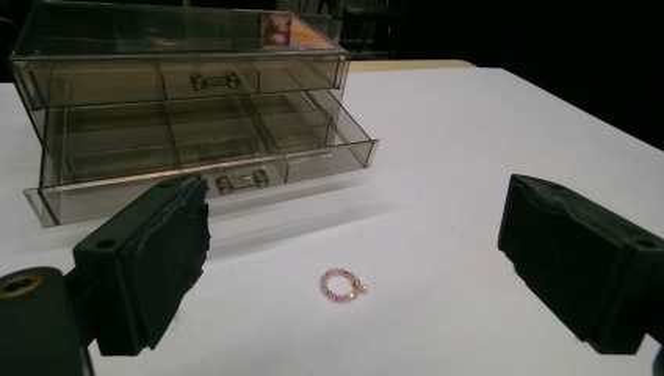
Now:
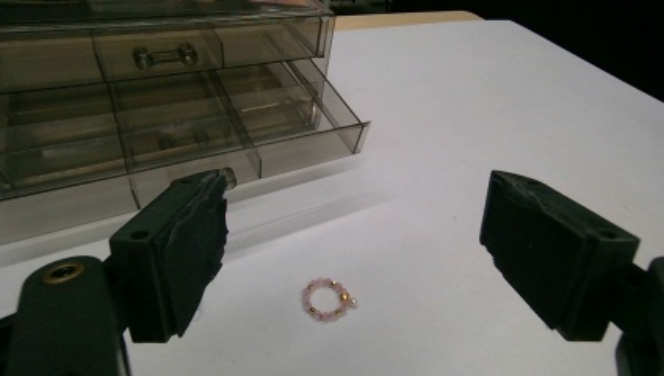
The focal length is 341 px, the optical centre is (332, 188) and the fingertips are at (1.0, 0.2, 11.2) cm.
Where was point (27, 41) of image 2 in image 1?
[99, 65]
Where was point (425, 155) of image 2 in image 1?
[427, 175]
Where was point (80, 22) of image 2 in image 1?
[145, 53]
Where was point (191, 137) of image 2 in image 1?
[226, 151]
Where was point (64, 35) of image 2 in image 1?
[131, 62]
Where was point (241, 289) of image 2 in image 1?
[267, 274]
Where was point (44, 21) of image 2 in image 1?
[114, 51]
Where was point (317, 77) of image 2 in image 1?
[333, 104]
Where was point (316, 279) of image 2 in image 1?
[332, 269]
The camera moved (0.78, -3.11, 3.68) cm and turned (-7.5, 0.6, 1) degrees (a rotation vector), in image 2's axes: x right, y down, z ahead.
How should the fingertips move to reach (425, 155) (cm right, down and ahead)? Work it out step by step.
In image 1: (427, 175)
Lens distortion: small
Without the rotation = (427, 175) rotated by (7.5, -0.6, -1) degrees = (424, 128)
Shift in y = 128 - 155 = -27 px
Pixels from centre = 128 - 188 = -60 px
Depth = (focal length * move down - pixels from centre * move ahead) / shift = (341 * (-3.11) - (-60) * 3.68) / (-27) = (-1060.51 - (-220.8)) / (-27) = -839.71 / (-27) = 31.1 cm
Right of the camera = (x - centre x) * depth / focal length = (425 - 332) * 31.1 / 341 = 8.5 cm
Down from the camera = (y - centre y) * depth / focal length = (155 - 188) * 31.1 / 341 = -3.0 cm
Offset = (right, down, depth) - fingertips = (8.5, -3.0, 31.1) - (1.0, 0.2, 11.2) = (7.5, -3.2, 19.9) cm
Would the fingertips close on that exact spot? no
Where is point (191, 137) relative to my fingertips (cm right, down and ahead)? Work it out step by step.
In image 1: (226, 151)
Lens distortion: small
Without the rotation = (226, 151) rotated by (7.5, -0.6, -1) degrees = (219, 107)
Shift in y = 107 - 137 = -30 px
Pixels from centre = 107 - 188 = -81 px
Depth = (focal length * move down - pixels from centre * move ahead) / shift = (341 * (-3.11) - (-81) * 3.68) / (-30) = (-1060.51 - (-298.08)) / (-30) = -762.43 / (-30) = 25.4 cm
Right of the camera = (x - centre x) * depth / focal length = (191 - 332) * 25.4 / 341 = -10.5 cm
Down from the camera = (y - centre y) * depth / focal length = (137 - 188) * 25.4 / 341 = -3.8 cm
Offset = (right, down, depth) - fingertips = (-10.5, -3.8, 25.4) - (1.0, 0.2, 11.2) = (-11.5, -4.0, 14.2) cm
Would the fingertips close on that exact spot? no
